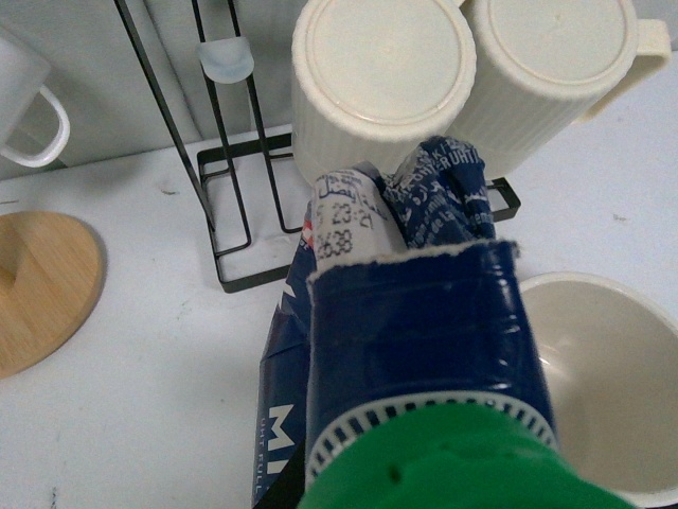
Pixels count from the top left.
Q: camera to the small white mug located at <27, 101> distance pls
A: 203 mm
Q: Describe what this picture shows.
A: A dark blue package with a torn top is seen close up over a white surface, with cream mugs on a black wire rack, another open cup and a round wooden piece around it.
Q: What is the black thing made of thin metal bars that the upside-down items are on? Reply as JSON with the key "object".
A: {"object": "wire rack"}
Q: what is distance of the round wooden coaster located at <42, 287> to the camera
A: 272 mm
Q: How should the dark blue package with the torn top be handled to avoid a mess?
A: Keep it upright and hold it gently so that nothing spills from the open top.
